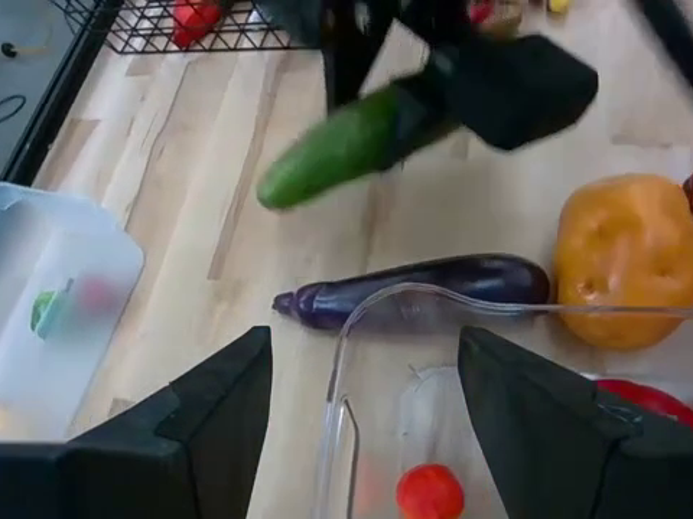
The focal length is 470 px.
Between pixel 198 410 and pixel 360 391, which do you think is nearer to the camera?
pixel 198 410

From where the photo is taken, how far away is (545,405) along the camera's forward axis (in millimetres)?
72

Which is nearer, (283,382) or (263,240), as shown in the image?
(283,382)

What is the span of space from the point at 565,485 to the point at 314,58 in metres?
0.403

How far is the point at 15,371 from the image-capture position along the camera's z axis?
351mm

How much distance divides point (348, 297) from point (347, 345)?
0.035 m

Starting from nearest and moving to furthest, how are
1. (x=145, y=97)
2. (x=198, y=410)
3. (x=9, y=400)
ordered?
(x=198, y=410), (x=9, y=400), (x=145, y=97)

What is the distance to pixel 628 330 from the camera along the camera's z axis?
0.227m

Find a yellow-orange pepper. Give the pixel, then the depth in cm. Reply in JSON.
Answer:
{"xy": [630, 260], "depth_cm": 22.1}

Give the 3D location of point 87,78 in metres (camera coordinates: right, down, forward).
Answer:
(-0.277, -0.193, 0.484)

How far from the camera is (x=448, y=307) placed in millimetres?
259

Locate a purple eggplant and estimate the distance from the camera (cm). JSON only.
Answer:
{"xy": [420, 276], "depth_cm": 26.9}

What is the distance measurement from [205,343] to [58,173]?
0.837ft

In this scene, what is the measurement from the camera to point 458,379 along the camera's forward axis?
0.897 ft

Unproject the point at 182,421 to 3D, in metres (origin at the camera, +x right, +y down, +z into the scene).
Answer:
(-0.022, 0.022, 0.062)

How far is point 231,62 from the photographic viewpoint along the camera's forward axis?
435mm

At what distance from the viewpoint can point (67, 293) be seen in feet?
1.174

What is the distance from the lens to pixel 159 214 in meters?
0.382

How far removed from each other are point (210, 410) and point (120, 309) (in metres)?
0.323
